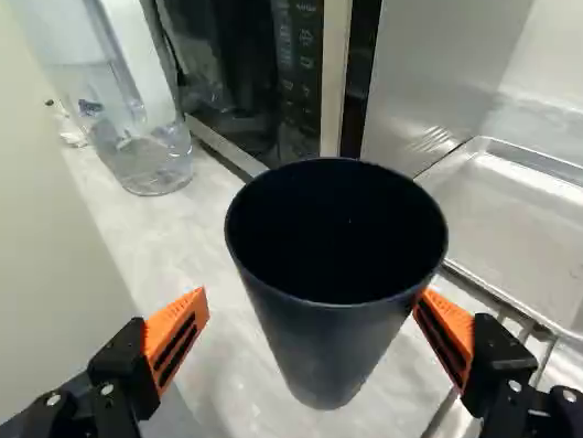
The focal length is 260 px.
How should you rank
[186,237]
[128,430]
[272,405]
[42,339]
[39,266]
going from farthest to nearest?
[42,339] > [39,266] > [186,237] > [272,405] > [128,430]

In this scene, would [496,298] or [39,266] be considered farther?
[39,266]

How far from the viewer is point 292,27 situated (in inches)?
8.06

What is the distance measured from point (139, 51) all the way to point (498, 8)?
37.2 cm

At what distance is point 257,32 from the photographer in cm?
24.2

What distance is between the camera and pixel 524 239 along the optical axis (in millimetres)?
310

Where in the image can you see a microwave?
[260, 56]

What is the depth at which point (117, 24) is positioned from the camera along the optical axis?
232mm

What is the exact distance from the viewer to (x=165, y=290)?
30.2cm

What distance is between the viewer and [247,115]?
0.327 m

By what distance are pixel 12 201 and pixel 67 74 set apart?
575 mm

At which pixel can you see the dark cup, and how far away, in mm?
(327, 343), 102 mm

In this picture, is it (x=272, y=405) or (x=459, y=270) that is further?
(x=459, y=270)

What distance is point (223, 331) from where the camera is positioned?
0.855 ft

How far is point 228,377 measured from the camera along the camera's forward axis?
0.229 meters

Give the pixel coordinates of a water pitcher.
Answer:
(111, 78)

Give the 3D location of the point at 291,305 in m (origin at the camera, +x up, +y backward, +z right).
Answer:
(-0.029, -0.088, 0.000)

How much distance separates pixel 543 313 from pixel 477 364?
20.8cm

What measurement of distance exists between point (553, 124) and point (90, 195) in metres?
0.755

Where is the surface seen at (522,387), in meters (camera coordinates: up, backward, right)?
(-0.069, -0.097, 0.095)

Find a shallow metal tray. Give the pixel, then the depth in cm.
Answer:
[529,224], 33.1 cm
